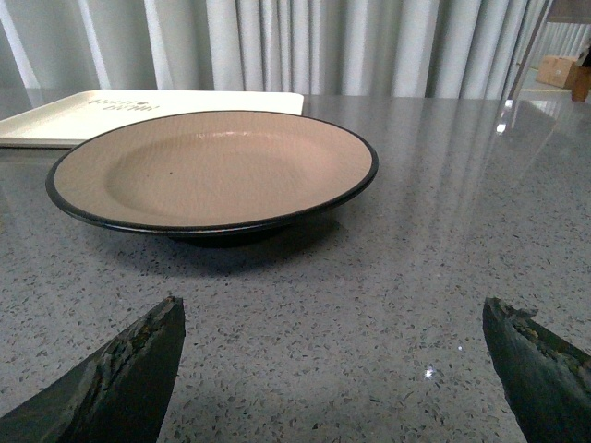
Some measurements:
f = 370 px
left or right to line up w/ the plate at <223, 173>? Answer in a sentence.
Answer: To reach the plate at <223, 173>, the hand has to go left.
how far in front of the tool tip is the plate at <223, 173>, along the approach
Answer in a sentence.
Answer: Counting only the direction the gripper points, the plate at <223, 173> is ahead of the jaw tips by 21.5cm.
